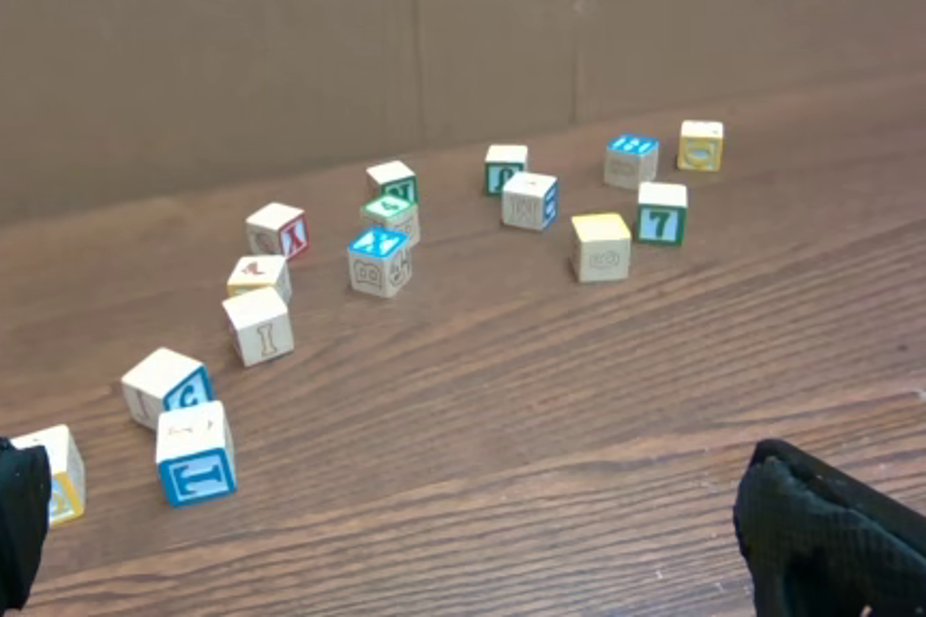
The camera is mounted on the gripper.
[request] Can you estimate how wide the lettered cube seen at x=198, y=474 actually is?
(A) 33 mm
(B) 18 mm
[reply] (A) 33 mm
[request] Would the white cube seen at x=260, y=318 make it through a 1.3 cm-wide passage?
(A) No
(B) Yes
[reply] (A) No
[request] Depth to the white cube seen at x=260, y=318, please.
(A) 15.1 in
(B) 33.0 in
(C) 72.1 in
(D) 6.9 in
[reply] (A) 15.1 in
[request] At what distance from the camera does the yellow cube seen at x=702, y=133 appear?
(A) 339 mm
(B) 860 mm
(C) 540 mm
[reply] (C) 540 mm
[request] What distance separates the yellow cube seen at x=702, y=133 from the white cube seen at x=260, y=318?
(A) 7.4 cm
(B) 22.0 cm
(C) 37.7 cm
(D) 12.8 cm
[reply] (C) 37.7 cm
